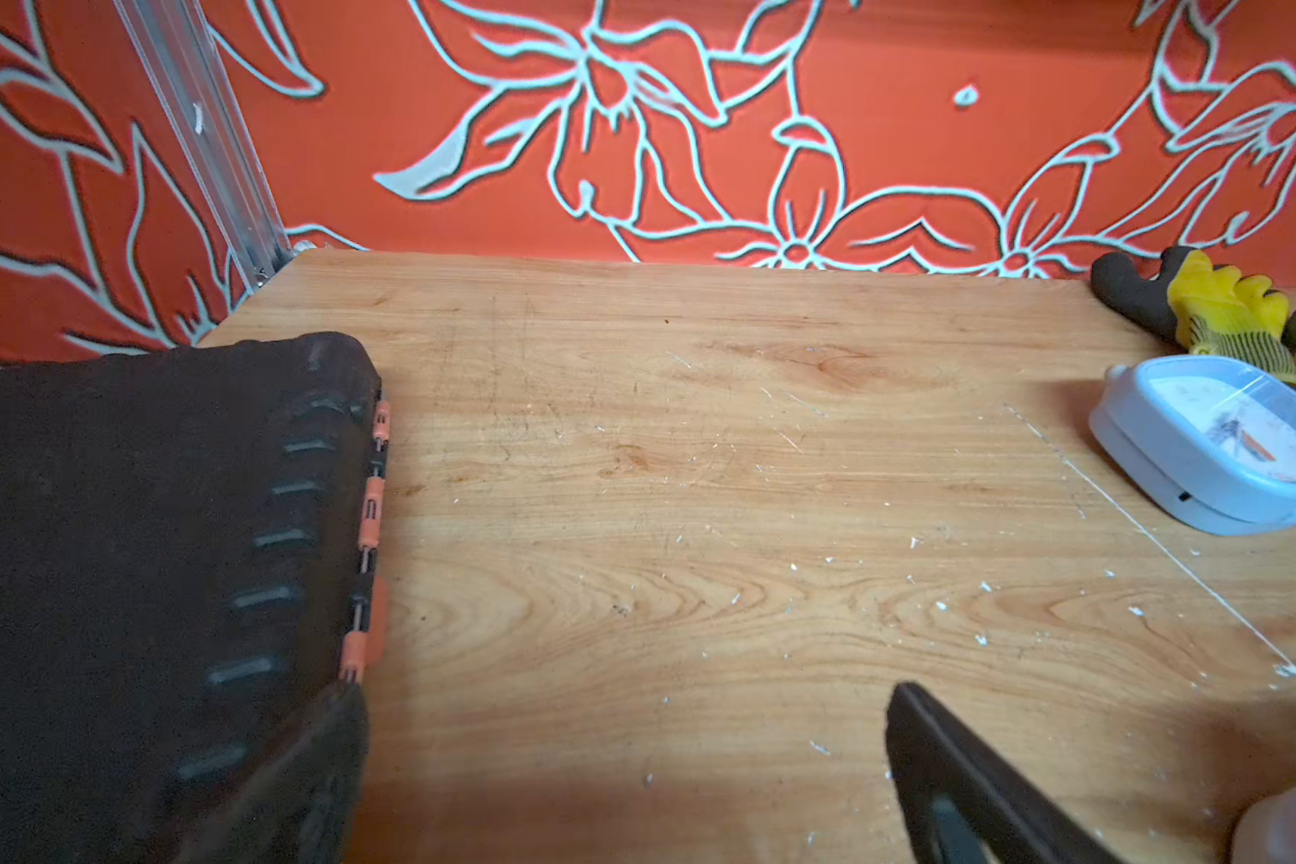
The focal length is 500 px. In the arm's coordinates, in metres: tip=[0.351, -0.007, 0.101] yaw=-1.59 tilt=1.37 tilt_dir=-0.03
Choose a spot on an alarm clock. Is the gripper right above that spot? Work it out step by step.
Alarm clock: pixel (1215, 437)
Spot straight below the gripper: (627, 847)
Error right in the picture ≈ 0.295 m
Error up in the picture ≈ 0.151 m
Picture right, in the arm's axes = (cos(yaw), sin(yaw)) = (cos(-1.59), sin(-1.59)) = (-0.019, -1.000)
Picture up, in the arm's axes = (-sin(yaw), cos(yaw)) = (1.000, -0.019)
Move = error right × picture right + error up × picture up = 0.295 × (-0.019, -1.000) + 0.151 × (1.000, -0.019) = (0.145, -0.298) m
New position = tip + move = (0.351, -0.007) + (0.145, -0.298) = (0.496, -0.305) m
Length of the move = √(0.145² + (-0.298)²) = 0.331 m
Lined up (within 0.02 m)? 0.331 ≥ 0.02, so no
